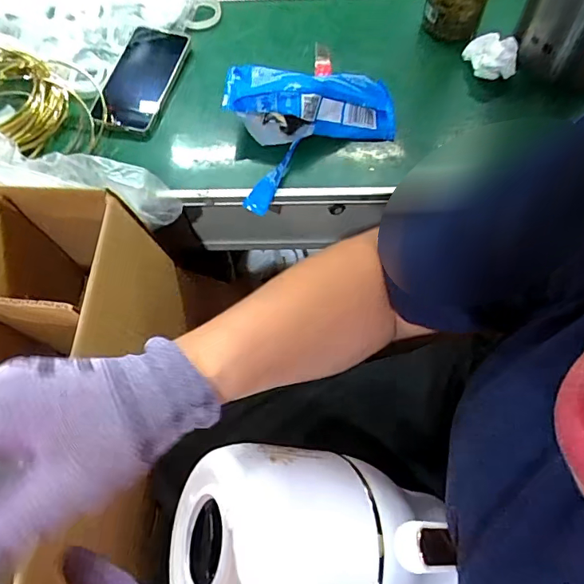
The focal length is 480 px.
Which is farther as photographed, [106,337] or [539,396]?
[106,337]

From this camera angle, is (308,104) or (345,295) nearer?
(345,295)

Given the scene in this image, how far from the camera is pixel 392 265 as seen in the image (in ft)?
1.213

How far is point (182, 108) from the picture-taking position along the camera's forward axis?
59.8cm

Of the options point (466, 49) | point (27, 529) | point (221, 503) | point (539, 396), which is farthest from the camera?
point (466, 49)

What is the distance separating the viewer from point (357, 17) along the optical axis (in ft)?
2.164

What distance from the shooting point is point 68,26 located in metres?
0.642

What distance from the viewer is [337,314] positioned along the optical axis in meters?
0.333

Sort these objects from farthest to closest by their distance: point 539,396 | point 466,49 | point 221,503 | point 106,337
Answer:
point 466,49, point 106,337, point 221,503, point 539,396

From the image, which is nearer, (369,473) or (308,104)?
(369,473)

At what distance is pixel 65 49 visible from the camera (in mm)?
619

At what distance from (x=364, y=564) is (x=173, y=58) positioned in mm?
620

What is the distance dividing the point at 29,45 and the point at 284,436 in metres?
0.597

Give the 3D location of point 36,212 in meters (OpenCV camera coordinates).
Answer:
(-0.260, -0.081, 0.485)

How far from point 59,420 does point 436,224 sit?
27.7 cm

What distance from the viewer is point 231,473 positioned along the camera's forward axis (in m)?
0.333

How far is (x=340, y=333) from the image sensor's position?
1.114 ft

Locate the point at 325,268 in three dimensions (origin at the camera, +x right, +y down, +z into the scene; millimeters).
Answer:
(25, -18, 355)

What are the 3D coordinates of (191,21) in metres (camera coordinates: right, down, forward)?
(-0.139, -0.372, 0.654)

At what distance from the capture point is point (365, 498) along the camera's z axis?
1.195 feet

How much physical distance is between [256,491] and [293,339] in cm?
11.0

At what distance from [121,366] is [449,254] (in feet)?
0.821

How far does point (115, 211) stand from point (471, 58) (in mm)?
466
